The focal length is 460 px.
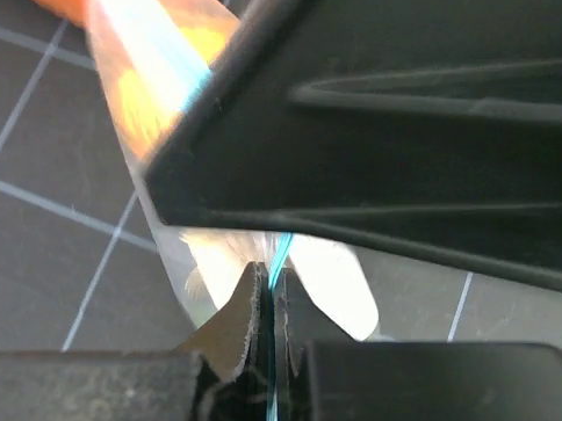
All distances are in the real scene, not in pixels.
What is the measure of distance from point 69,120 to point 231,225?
287 millimetres

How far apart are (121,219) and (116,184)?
0.080 feet

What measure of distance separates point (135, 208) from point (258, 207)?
0.802ft

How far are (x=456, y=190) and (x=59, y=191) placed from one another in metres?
0.297

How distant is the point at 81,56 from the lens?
12.95 inches

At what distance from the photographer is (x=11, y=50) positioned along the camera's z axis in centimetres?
33.4

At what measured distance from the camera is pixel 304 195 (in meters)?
0.069

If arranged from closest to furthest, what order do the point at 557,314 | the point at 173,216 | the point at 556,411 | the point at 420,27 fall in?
1. the point at 556,411
2. the point at 420,27
3. the point at 173,216
4. the point at 557,314

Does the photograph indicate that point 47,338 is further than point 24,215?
No

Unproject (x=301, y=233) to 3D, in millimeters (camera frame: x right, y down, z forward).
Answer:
(3, 4, 73)

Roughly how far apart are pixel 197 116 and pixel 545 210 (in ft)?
0.161

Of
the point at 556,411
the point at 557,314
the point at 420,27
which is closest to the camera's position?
the point at 556,411

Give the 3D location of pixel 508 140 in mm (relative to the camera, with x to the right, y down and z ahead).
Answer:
(28, -9, 56)

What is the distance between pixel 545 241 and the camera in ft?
0.204

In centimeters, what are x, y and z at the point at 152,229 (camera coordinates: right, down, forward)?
(-8.1, 1.2, 28.8)

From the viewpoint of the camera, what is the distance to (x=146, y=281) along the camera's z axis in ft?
0.938

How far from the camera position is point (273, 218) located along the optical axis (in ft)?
0.238

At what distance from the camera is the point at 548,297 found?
270mm

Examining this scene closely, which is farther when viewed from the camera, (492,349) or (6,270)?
(6,270)

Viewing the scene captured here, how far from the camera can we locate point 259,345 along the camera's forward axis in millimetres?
85

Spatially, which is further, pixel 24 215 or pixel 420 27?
pixel 24 215

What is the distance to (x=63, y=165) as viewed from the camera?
1.013 feet

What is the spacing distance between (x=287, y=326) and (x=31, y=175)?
280 mm
